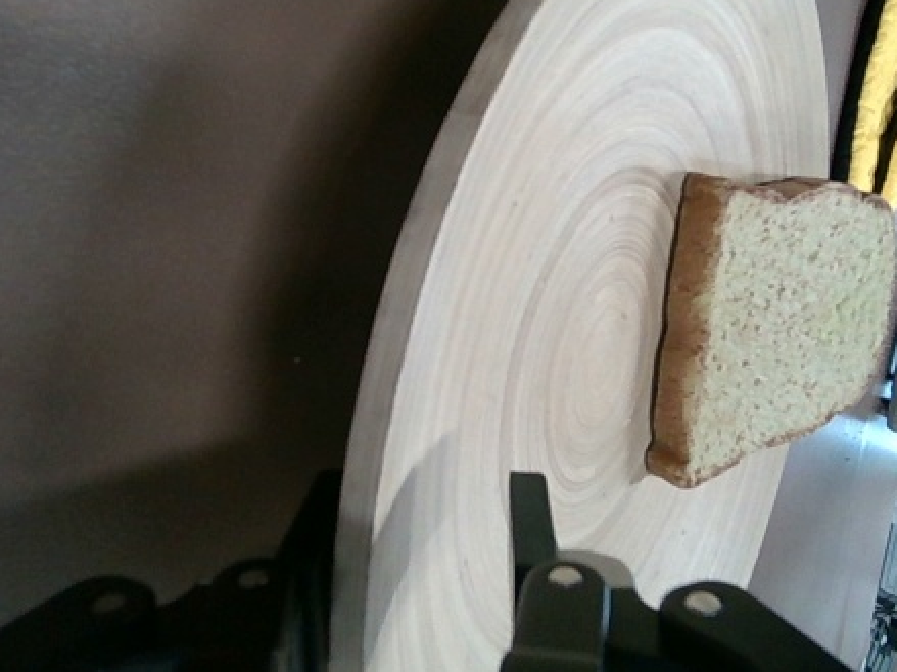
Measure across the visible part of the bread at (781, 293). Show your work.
True span ≈ 11.1 cm
Endpoints: (761, 450), (796, 180)
Span in pixels = sqrt((796 - 761)^2 + (450 - 180)^2) = 272 px
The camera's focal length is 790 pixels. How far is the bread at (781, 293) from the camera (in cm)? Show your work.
Distance = focal length * true span / span in pixels = 790 * 11.1 / 272 = 32.2 cm
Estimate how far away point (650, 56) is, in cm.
23.4
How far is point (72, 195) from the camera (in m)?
0.127
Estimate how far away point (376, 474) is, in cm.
12.5
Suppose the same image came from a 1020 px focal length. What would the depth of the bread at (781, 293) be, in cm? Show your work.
Distance = focal length * true span / span in pixels = 1020 * 11.1 / 272 = 41.6 cm
